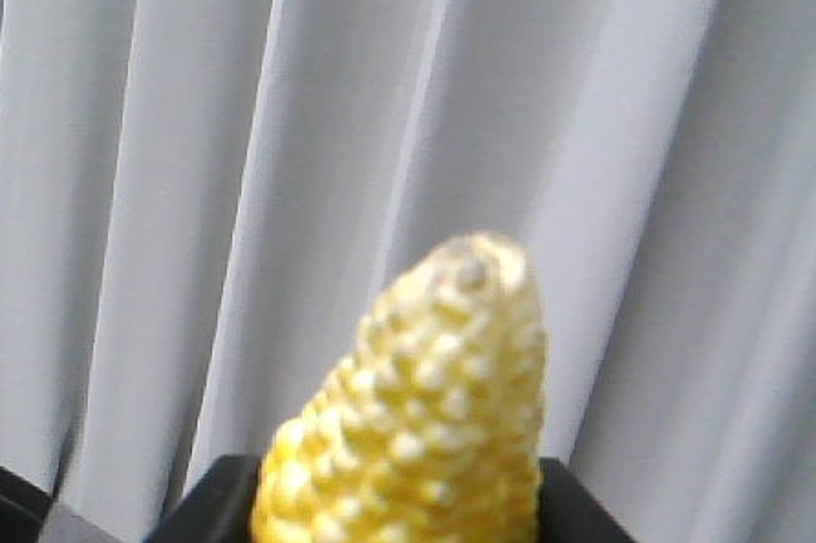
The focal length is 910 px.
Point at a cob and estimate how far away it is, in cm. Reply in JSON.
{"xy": [394, 525], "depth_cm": 9.1}
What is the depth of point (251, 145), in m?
0.645
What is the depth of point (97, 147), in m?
0.761
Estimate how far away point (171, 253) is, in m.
0.737
